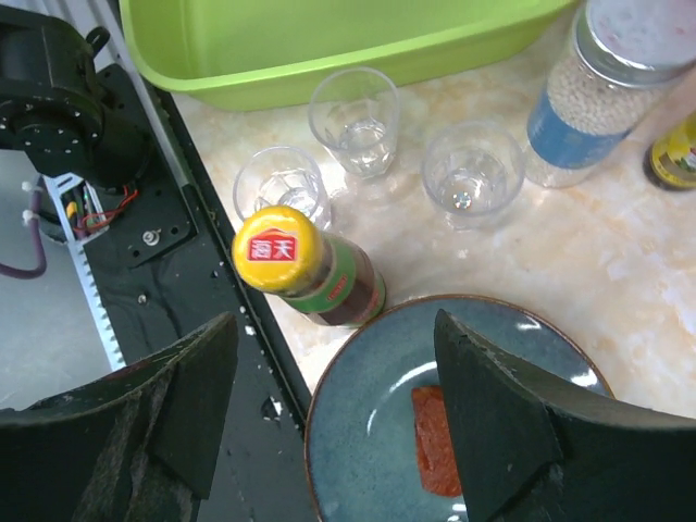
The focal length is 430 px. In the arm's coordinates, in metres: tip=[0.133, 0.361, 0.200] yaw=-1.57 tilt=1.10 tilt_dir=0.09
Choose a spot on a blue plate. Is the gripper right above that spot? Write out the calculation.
Blue plate: pixel (363, 475)
Going straight down, the gripper lands at: (380, 341)
Offset right in the picture ~ -0.014 m
Offset up in the picture ~ -0.094 m
Picture right, in the arm's axes = (cos(yaw), sin(yaw)) = (cos(-1.57), sin(-1.57)) = (0.001, -1.000)
Picture up, in the arm's axes = (-sin(yaw), cos(yaw)) = (1.000, 0.001)
Move = offset right * picture right + offset up * picture up = -0.014 * (0.001, -1.000) + (-0.094) * (1.000, 0.001) = (-0.094, 0.014) m
Goal = tip + move = (0.133, 0.361) + (-0.094, 0.014) = (0.039, 0.375) m
Distance to move = sqrt((-0.094)**2 + 0.014**2) = 0.095 m
Lined up (within 0.02 m)? 0.095 >= 0.02, so no
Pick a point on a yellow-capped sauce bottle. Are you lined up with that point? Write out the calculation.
Yellow-capped sauce bottle: pixel (322, 274)
Going straight down, the gripper lands at: (380, 341)
Offset right in the picture ~ -0.009 m
Offset up in the picture ~ 0.021 m
Picture right, in the arm's axes = (cos(yaw), sin(yaw)) = (cos(-1.57), sin(-1.57)) = (0.001, -1.000)
Picture up, in the arm's axes = (-sin(yaw), cos(yaw)) = (1.000, 0.001)
Move = offset right * picture right + offset up * picture up = -0.009 * (0.001, -1.000) + 0.021 * (1.000, 0.001) = (0.021, 0.009) m
Goal = tip + move = (0.133, 0.361) + (0.021, 0.009) = (0.154, 0.370) m
Distance to move = sqrt(0.021**2 + 0.009**2) = 0.023 m
Lined up (within 0.02 m)? 0.023 >= 0.02, so no
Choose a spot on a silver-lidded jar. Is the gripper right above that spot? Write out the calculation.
Silver-lidded jar: pixel (629, 49)
Going straight down, the gripper lands at: (380, 341)
Offset right in the picture ~ 0.123 m
Offset up in the picture ~ 0.120 m
Picture right, in the arm's axes = (cos(yaw), sin(yaw)) = (cos(-1.57), sin(-1.57)) = (0.001, -1.000)
Picture up, in the arm's axes = (-sin(yaw), cos(yaw)) = (1.000, 0.001)
Move = offset right * picture right + offset up * picture up = 0.123 * (0.001, -1.000) + 0.120 * (1.000, 0.001) = (0.120, -0.123) m
Goal = tip + move = (0.133, 0.361) + (0.120, -0.123) = (0.253, 0.238) m
Distance to move = sqrt(0.120**2 + (-0.123)**2) = 0.172 m
Lined up (within 0.02 m)? 0.172 >= 0.02, so no
